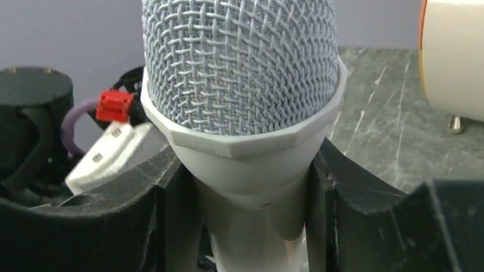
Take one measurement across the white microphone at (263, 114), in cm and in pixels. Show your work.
Real span ~ 4.3 cm
Edge pixels: (147, 114), (336, 114)
Span in the image = 336 - 147 = 189 px
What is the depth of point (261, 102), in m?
0.079
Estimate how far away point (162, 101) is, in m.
0.082
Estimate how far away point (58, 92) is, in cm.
25.5
